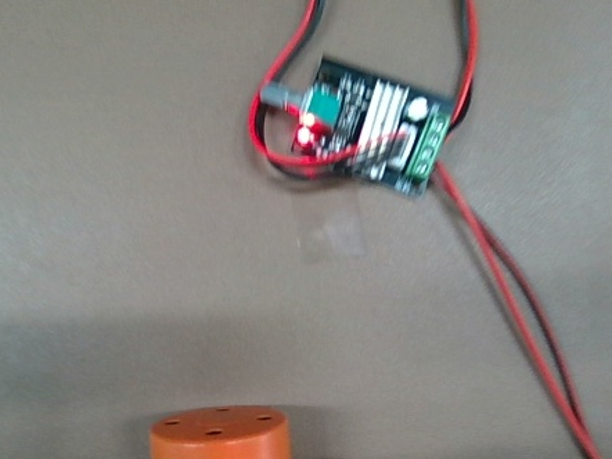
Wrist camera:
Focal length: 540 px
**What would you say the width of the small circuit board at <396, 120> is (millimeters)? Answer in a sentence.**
From the image, the width of the small circuit board at <396, 120> is estimated at 34 mm.

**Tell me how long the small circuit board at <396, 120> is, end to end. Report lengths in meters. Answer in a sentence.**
At its longest, the small circuit board at <396, 120> measures roughly 0.047 m.

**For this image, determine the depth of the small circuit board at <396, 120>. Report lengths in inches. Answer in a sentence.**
In camera coordinates, the small circuit board at <396, 120> has a depth of 7.1 in.

